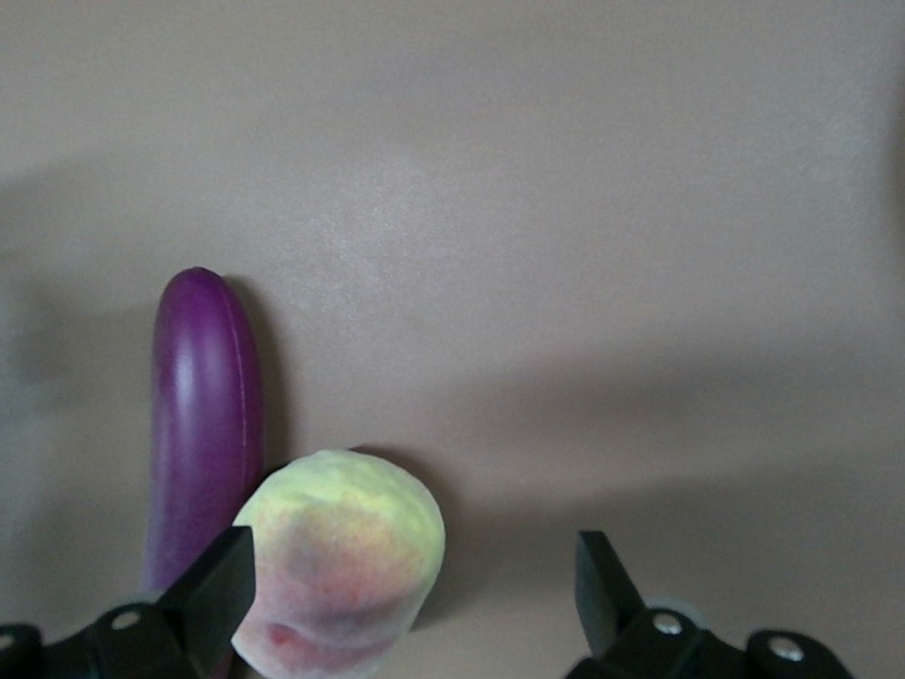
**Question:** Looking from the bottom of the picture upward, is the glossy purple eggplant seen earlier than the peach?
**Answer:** No.

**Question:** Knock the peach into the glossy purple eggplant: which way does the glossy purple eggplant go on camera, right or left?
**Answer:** Left.

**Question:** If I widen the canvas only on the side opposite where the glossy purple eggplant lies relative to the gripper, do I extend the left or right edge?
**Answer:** Right.

